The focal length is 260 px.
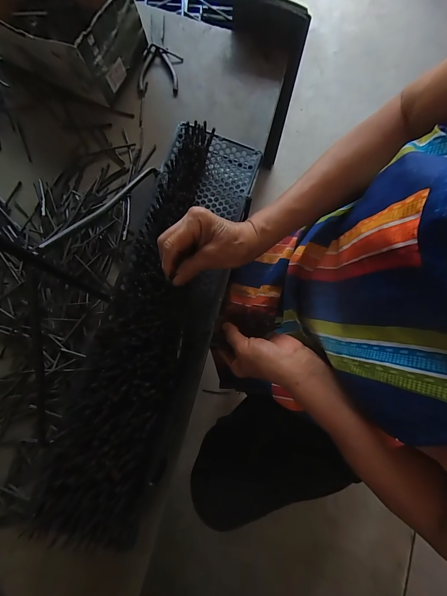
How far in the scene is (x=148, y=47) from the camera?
573 mm

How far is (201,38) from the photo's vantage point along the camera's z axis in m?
0.60

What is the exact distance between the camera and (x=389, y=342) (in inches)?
9.34

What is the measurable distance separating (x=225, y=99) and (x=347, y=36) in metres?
1.27

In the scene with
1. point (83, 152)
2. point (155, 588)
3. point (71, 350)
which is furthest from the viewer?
point (155, 588)

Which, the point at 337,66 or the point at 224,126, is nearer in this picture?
the point at 224,126

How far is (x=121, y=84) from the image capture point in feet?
1.80

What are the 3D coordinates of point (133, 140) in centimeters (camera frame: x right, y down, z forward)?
(-18.1, -31.1, 54.3)

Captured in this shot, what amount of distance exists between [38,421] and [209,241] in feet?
1.35

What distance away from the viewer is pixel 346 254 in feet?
0.93

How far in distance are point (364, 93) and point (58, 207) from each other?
4.824ft

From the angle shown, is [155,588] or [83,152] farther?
[155,588]

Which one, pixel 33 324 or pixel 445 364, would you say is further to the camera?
pixel 33 324

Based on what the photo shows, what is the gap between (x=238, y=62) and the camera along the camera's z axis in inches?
23.64

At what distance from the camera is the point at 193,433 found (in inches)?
39.77

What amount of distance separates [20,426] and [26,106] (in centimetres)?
62.9

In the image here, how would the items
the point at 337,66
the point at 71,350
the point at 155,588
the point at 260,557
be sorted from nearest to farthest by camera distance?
the point at 71,350 < the point at 155,588 < the point at 260,557 < the point at 337,66

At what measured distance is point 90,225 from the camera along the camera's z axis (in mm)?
484

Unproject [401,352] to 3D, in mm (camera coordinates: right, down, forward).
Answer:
(150, 48, 223)

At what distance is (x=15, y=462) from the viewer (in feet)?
1.32

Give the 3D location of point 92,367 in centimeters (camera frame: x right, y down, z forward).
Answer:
(-17.1, 9.3, 33.5)

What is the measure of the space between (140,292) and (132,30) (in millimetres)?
520

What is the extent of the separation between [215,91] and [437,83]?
1.453 ft
